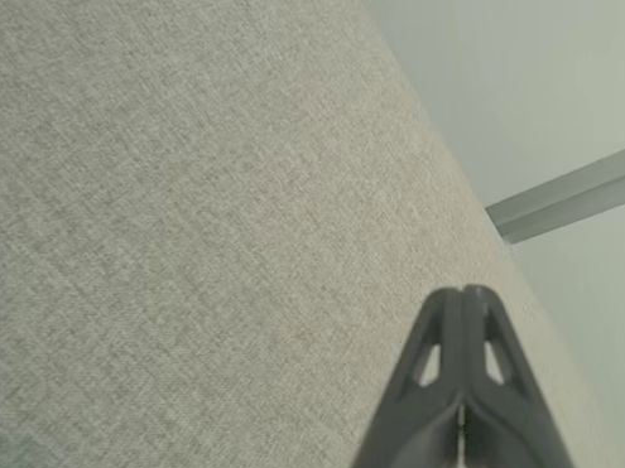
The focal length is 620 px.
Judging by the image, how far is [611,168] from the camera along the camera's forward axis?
0.634 metres

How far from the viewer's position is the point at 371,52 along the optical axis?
341mm

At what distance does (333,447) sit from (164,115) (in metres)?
0.120

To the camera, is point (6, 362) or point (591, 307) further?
point (591, 307)

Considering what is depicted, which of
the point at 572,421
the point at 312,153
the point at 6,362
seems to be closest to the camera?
the point at 6,362

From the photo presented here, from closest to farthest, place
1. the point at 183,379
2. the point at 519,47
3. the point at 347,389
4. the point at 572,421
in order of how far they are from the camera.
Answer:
the point at 183,379, the point at 347,389, the point at 572,421, the point at 519,47

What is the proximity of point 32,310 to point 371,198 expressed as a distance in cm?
15.8

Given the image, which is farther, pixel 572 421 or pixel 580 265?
pixel 580 265

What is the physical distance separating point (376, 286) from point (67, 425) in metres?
0.136

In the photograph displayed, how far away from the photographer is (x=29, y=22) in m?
0.185

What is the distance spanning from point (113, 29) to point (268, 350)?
109 mm

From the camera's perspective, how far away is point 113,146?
190 millimetres

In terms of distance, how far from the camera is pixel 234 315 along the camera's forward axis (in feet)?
0.651

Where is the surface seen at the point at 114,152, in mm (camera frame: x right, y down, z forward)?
(-54, -23, 189)

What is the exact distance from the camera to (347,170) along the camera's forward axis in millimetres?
274

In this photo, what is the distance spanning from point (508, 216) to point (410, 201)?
17.41 inches

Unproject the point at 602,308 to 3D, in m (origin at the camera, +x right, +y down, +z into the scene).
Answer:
(0.364, 0.093, 0.724)

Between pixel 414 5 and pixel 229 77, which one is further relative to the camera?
pixel 414 5

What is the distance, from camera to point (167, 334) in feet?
0.589

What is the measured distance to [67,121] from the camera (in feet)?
0.600

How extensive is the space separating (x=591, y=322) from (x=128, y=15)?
696 millimetres

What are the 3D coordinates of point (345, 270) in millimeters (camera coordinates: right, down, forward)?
(14, 15, 247)

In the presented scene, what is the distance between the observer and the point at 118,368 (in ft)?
0.547
